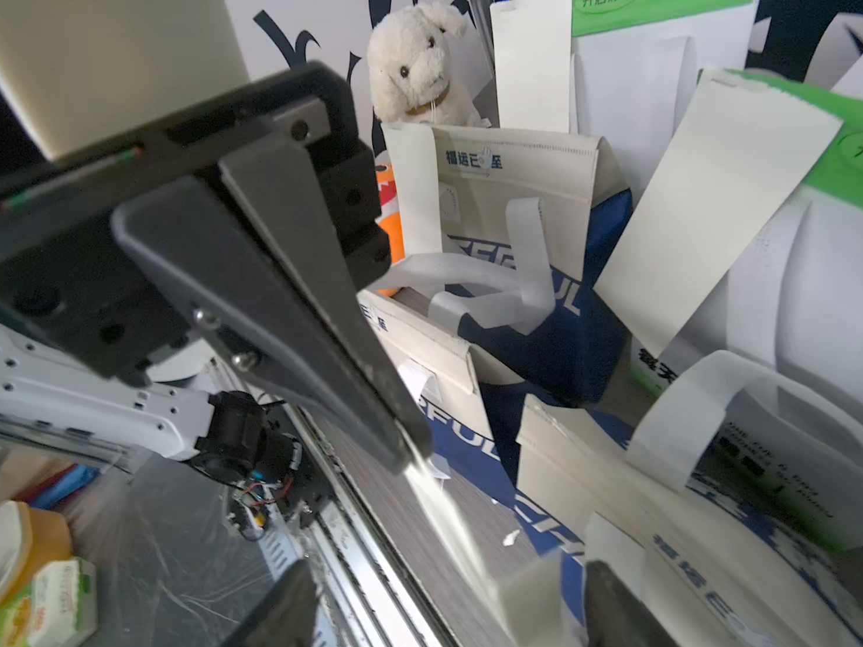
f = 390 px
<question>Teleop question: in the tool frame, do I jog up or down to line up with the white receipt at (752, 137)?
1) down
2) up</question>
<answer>2)</answer>
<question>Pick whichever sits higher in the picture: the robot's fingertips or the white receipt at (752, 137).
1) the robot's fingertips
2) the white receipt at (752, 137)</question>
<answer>2)</answer>
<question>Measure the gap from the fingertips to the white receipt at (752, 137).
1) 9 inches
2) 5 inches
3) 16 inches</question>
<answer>1)</answer>
